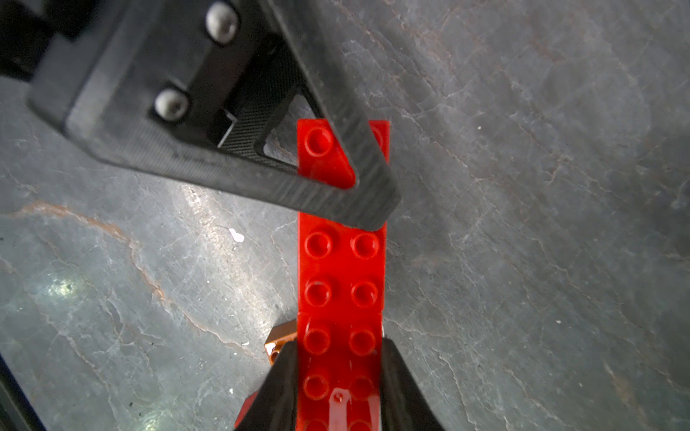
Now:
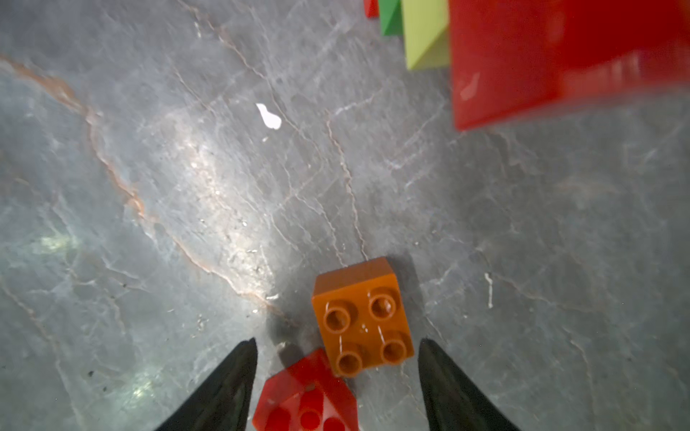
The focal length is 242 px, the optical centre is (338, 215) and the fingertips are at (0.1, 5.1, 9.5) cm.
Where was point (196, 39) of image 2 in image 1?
[192, 196]
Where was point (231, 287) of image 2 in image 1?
[220, 339]
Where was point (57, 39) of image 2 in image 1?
[113, 203]
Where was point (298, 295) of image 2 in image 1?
[261, 341]
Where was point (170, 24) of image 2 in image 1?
[177, 189]
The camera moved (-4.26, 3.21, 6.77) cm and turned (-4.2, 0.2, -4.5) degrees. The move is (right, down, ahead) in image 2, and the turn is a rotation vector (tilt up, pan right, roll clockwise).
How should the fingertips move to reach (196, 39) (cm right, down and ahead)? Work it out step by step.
In image 1: (192, 196)
Lens distortion: small
With the camera's turn undone = (192, 196) rotated by (4.2, -0.2, 4.5) degrees = (192, 166)
Disparity in y = 166 − 39 = 127 px
Pixels from centre = 166 − 215 = -49 px
Depth = (focal length × move down − pixels from centre × move ahead) / disparity = (242 × 3.21 − (-49) × 6.77) / 127 = (776.82 − (-331.73)) / 127 = 1108.55 / 127 = 8.7 cm
Right of the camera ≈ -5.1 cm
Down from the camera ≈ -5.9 cm
Offset = (right, down, depth) − fingertips = (-5.1, -5.9, 8.7) − (0.1, 5.1, 9.5) = (-5.2, -11.0, -0.8) cm
Is that point where the fingertips would close? no
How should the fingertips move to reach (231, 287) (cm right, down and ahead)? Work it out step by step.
In image 1: (220, 339)
Lens distortion: small, but non-square pixels can throw off triangulation
Depth ≈ 10.7 cm
Right of the camera ≈ -4.7 cm
Down from the camera ≈ 3.0 cm
Offset = (right, down, depth) − fingertips = (-4.7, 3.0, 10.7) − (0.1, 5.1, 9.5) = (-4.8, -2.1, 1.2) cm
Is that point where the fingertips would close? no
